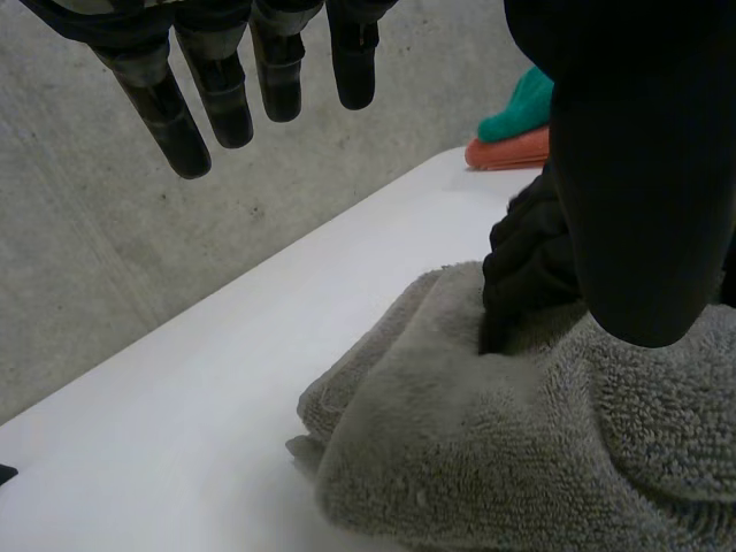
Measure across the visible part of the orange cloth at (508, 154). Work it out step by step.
Physical size ≈ 4.1 cm
Opposite edges: (506, 139), (511, 168)
Size in pixels = √((511 - 506)² + (168 - 139)²) = 29 px
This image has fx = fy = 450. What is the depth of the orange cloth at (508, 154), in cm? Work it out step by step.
Distance = focal length · physical size / size in pixels = 450 · 4.1 / 29 = 63.6 cm
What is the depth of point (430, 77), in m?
0.91
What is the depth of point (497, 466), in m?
0.16
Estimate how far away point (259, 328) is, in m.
0.48
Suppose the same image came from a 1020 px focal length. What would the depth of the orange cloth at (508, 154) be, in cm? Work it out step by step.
Distance = focal length · physical size / size in pixels = 1020 · 4.1 / 29 = 144.2 cm
